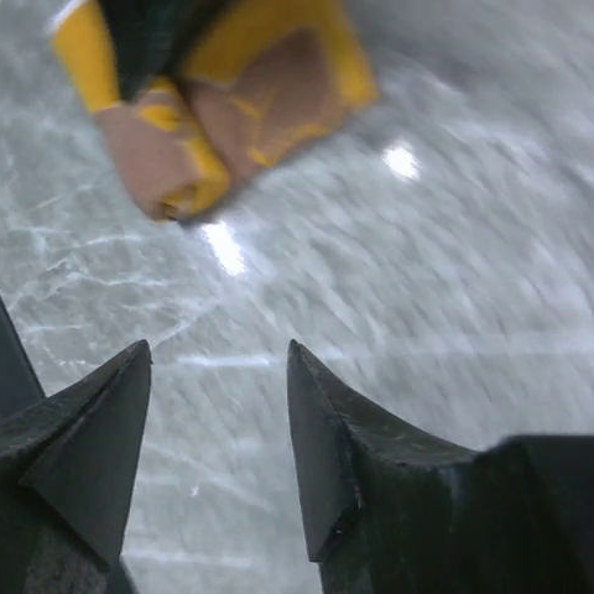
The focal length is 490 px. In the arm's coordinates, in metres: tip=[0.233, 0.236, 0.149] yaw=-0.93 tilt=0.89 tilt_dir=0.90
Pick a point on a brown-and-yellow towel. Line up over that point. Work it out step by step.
Brown-and-yellow towel: pixel (277, 73)
Going straight down, the gripper lands at: (301, 320)
Offset right in the picture ≈ -0.011 m
Offset up in the picture ≈ 0.136 m
Picture right, in the arm's axes = (cos(yaw), sin(yaw)) = (cos(-0.93), sin(-0.93)) = (0.598, -0.802)
Picture up, in the arm's axes = (-sin(yaw), cos(yaw)) = (0.802, 0.598)
Move = offset right × picture right + offset up × picture up = -0.011 × (0.598, -0.802) + 0.136 × (0.802, 0.598) = (0.102, 0.090) m
Target = tip + move = (0.233, 0.236) + (0.102, 0.090) = (0.335, 0.326) m
Distance to move = √(0.102² + 0.090²) = 0.136 m
Already lined up (within 0.02 m)? 0.136 ≥ 0.02, so no
